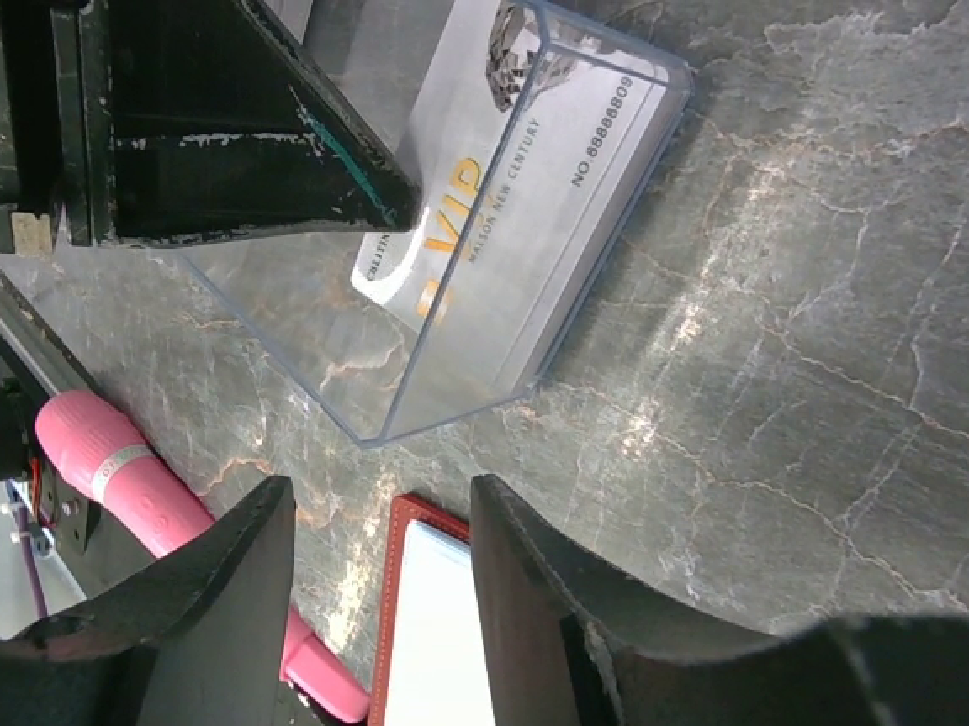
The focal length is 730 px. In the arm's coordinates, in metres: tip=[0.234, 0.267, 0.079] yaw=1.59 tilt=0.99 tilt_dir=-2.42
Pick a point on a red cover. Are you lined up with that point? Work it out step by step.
Red cover: pixel (409, 508)
Spot straight below the gripper: (565, 432)
Gap right in the image: about -0.055 m
Gap up in the image: about -0.034 m
Image right, in the arm's axes = (cos(yaw), sin(yaw)) = (cos(1.59), sin(1.59)) = (-0.019, 1.000)
Image up, in the arm's axes = (-sin(yaw), cos(yaw)) = (-1.000, -0.019)
Move = gap right * image right + gap up * image up = -0.055 * (-0.019, 1.000) + (-0.034) * (-1.000, -0.019) = (0.035, -0.054) m
Target = tip + move = (0.234, 0.267) + (0.035, -0.054) = (0.269, 0.213) m
Length of the move = sqrt(0.035^2 + (-0.054)^2) = 0.064 m
Lined up (within 0.02 m)? 0.064 >= 0.02, so no
